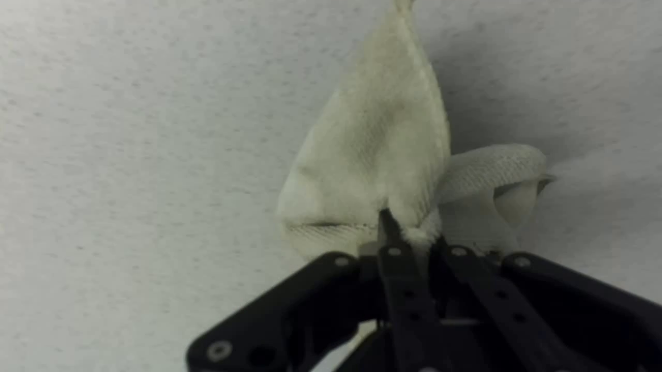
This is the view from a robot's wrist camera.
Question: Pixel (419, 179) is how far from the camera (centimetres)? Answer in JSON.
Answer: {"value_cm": 14.8}

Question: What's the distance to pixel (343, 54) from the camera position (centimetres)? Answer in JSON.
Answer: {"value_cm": 19.6}

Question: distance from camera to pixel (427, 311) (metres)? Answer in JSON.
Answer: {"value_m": 0.091}

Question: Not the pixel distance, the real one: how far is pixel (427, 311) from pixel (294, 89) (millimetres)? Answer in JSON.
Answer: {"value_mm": 145}

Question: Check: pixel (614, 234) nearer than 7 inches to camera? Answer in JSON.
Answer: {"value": false}

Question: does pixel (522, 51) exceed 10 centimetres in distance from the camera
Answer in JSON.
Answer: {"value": true}

